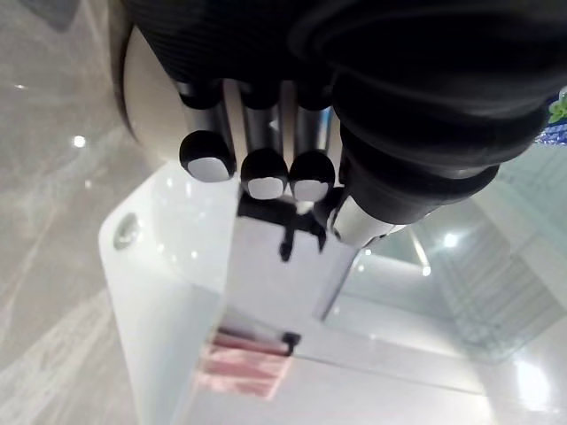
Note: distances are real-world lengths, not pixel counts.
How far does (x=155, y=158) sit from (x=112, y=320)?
0.084 m

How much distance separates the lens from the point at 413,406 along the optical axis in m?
1.041

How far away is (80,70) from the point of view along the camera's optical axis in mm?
78

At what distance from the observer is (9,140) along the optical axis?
0.061 m

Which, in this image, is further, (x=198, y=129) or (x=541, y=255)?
(x=541, y=255)

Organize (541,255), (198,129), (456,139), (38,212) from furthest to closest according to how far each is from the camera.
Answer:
(541,255) → (198,129) → (38,212) → (456,139)

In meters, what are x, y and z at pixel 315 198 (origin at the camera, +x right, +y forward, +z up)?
(0.010, 0.110, 0.009)

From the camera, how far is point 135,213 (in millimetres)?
385

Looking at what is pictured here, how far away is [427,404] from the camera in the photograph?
1021 mm

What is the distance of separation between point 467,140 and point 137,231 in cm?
44.6

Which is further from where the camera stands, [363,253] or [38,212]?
[363,253]

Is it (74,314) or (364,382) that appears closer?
(74,314)

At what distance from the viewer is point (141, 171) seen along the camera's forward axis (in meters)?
0.129

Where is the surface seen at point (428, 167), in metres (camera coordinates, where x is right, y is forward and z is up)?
(0.032, 0.062, 0.013)

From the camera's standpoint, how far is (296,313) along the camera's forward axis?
2.556ft

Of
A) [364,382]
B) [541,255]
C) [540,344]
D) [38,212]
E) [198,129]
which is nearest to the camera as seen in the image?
[38,212]

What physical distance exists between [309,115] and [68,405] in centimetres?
15.0

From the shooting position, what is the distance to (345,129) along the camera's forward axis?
2.85 inches

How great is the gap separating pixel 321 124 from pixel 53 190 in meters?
0.085

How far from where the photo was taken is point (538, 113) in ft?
0.159

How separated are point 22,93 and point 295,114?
0.073 m

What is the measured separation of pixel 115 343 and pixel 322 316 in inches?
27.55

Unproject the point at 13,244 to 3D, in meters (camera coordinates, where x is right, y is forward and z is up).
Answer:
(-0.070, 0.066, -0.006)
